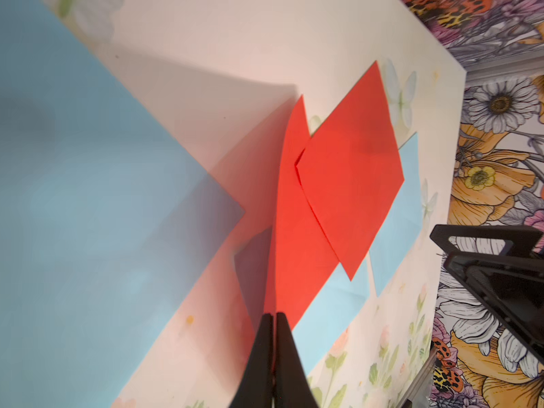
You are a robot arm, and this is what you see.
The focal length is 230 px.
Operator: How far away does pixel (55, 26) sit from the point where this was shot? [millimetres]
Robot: Estimated at 108 millimetres.
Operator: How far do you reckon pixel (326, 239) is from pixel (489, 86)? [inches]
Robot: It's about 24.8 inches.
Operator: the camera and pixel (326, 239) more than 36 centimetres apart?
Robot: no
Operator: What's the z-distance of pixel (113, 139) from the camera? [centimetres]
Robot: It's about 12.9 centimetres away.
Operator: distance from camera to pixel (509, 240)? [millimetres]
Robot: The camera is 206 millimetres from pixel (509, 240).
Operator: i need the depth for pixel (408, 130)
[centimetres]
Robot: About 36.0 centimetres.
